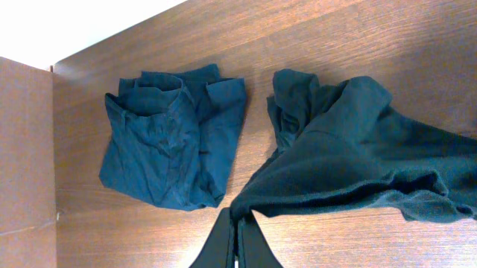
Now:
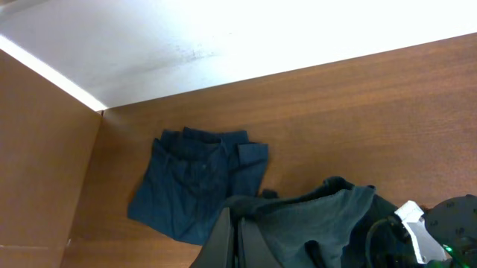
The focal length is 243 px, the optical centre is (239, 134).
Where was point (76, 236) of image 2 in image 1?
[63, 209]
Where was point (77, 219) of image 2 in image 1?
[59, 192]
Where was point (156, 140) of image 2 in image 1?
[107, 96]
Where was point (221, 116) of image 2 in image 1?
[184, 48]
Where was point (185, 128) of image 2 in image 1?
[142, 73]
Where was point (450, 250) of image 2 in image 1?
moved
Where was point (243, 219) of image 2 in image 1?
on the gripper
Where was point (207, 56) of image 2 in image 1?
out of view
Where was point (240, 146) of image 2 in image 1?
[209, 86]
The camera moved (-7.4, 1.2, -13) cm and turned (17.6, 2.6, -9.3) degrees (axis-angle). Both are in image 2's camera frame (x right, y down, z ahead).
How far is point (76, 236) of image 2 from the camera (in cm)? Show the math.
In image 1: (63, 209)
Lens distortion: small
Corrected for the turn = (63, 209) rotated by (-17.6, -2.6, 9.3) degrees = (0, 269)
Parallax in x = 0 - 76 = -76 px
Pixels from centre = 0 - 239 = -239 px
Depth = (focal length * move right - pixels from centre * move ahead) / parallax = (243 * (-7.4) - (-239) * (-13)) / (-76) = (-1798.2 - 3107) / (-76) = -4905.2 / (-76) = 64.5 cm
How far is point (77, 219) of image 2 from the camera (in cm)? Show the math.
In image 1: (59, 192)
Lens distortion: small
Corrected for the turn = (59, 192) rotated by (-17.6, -2.6, 9.3) degrees = (4, 246)
Parallax in x = 4 - 77 = -73 px
Pixels from centre = 4 - 239 = -235 px
Depth = (focal length * move right - pixels from centre * move ahead) / parallax = (243 * (-7.4) - (-235) * (-13)) / (-73) = (-1798.2 - 3055) / (-73) = -4853.2 / (-73) = 66.5 cm
